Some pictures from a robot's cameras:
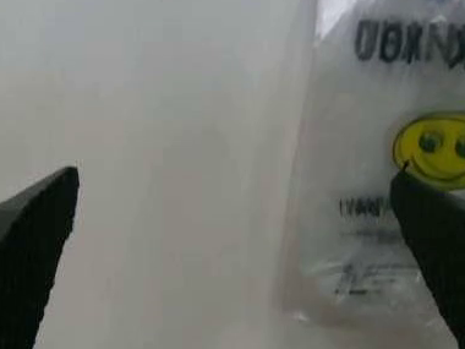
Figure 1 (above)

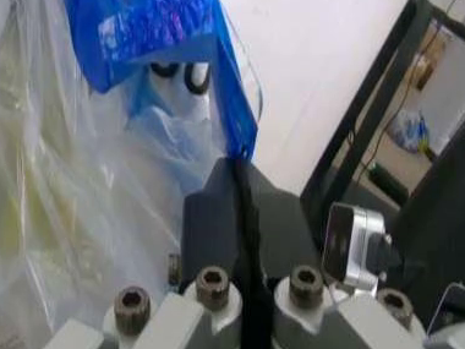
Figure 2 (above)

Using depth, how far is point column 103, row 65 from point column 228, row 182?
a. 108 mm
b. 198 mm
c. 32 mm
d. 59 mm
d
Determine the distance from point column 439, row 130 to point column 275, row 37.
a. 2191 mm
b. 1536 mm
a
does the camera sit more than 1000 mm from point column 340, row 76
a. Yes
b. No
b
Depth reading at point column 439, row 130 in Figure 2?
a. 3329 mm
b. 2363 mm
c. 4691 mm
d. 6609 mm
b
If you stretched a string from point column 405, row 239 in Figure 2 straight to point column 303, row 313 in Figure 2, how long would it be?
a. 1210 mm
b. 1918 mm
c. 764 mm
c
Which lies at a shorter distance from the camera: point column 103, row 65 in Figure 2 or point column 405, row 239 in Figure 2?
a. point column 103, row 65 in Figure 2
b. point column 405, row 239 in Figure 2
a
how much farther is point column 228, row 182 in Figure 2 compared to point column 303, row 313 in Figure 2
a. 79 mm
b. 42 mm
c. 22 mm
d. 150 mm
b
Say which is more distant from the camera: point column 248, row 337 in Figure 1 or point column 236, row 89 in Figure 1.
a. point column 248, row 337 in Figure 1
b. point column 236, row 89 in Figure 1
a
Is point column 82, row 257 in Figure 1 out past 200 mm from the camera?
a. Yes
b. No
a
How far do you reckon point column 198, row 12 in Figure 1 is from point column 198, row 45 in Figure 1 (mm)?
27 mm
